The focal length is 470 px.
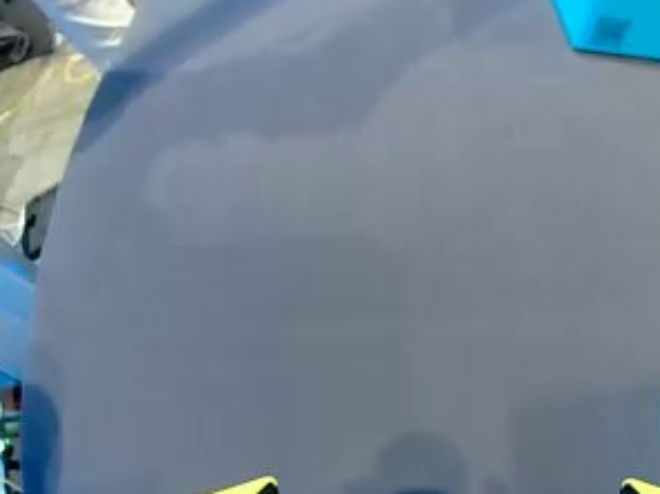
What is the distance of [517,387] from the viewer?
1.113ft

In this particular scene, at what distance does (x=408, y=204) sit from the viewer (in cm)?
42.8

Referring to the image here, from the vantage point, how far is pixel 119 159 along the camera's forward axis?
0.529m

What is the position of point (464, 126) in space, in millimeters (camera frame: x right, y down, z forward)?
(131, -126, 458)

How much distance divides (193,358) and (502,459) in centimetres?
27.6

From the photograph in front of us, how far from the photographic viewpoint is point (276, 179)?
467 millimetres

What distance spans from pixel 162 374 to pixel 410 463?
0.234 meters

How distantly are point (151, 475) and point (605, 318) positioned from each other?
1.393ft

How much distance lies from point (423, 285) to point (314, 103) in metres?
0.242

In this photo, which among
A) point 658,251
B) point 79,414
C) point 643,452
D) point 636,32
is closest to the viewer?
point 643,452

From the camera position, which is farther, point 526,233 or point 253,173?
point 253,173

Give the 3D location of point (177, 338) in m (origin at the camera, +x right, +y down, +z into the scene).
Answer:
(-0.143, 0.078, 0.414)

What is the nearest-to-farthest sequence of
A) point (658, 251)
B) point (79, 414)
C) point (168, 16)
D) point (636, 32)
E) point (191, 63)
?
point (658, 251) < point (79, 414) < point (636, 32) < point (191, 63) < point (168, 16)

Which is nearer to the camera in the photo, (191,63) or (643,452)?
(643,452)

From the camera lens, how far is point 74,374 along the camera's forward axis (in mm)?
421

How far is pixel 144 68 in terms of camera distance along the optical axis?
602mm

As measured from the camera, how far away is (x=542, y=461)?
0.310m

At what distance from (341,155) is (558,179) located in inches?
8.42

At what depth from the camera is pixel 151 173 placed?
0.507 meters

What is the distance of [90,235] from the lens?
0.489 m

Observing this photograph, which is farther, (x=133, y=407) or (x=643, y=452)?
(x=133, y=407)

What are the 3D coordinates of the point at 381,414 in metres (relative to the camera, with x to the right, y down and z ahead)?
(0.038, 0.131, 0.352)

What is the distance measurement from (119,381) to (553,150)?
47.9 cm
